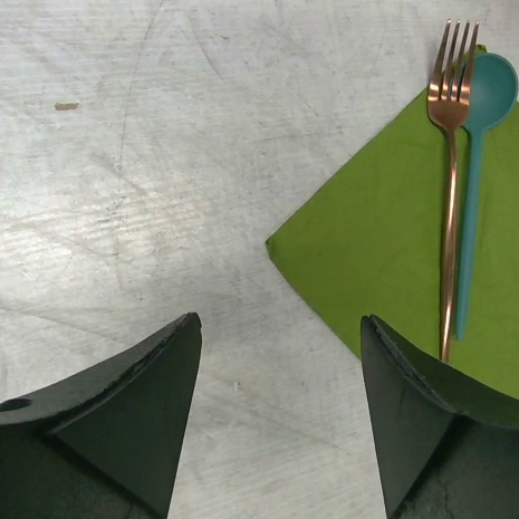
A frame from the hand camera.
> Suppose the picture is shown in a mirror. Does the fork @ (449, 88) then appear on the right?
no
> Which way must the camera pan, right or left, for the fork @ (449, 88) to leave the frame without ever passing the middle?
left
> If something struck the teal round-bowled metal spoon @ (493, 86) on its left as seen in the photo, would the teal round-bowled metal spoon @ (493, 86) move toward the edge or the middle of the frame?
the edge
